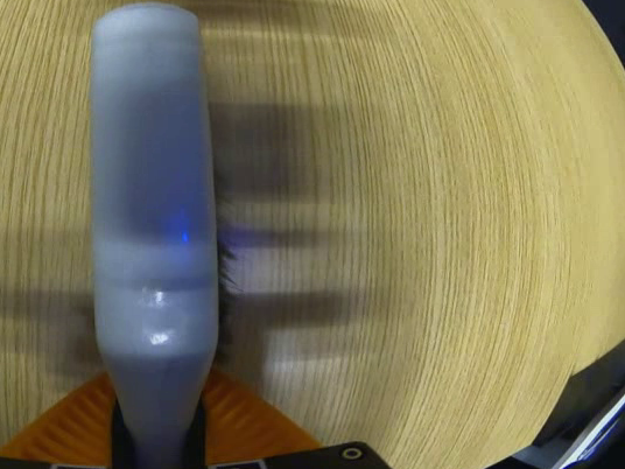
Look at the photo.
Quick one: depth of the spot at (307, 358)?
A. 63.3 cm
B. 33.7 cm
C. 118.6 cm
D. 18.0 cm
D

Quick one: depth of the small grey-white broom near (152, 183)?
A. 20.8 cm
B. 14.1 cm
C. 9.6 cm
C

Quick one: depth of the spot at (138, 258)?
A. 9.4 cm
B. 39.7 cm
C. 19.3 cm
A

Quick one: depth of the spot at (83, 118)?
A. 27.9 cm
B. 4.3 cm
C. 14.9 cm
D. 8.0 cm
C

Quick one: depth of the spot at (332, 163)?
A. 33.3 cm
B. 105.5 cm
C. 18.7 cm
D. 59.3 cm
C

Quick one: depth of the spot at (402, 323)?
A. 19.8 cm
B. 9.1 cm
A

